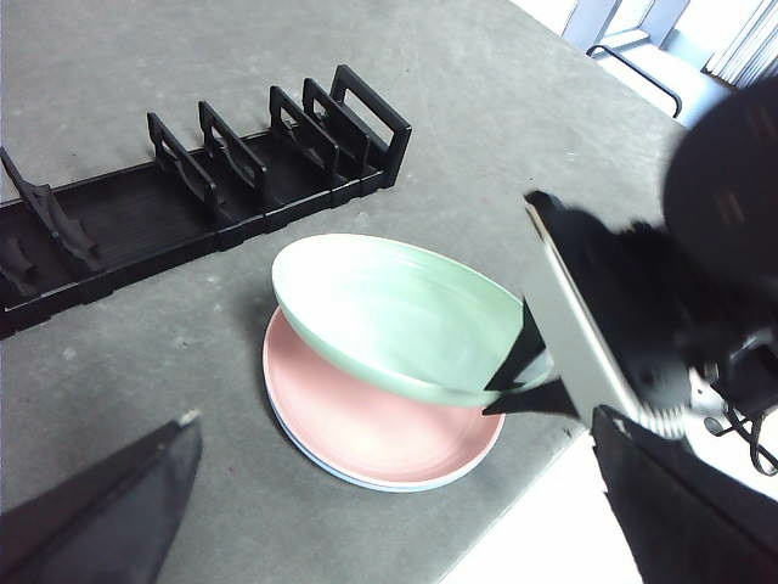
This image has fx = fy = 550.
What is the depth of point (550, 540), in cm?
42.6
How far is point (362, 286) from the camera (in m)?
0.427
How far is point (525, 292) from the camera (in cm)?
24.5
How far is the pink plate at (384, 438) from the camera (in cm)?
40.9
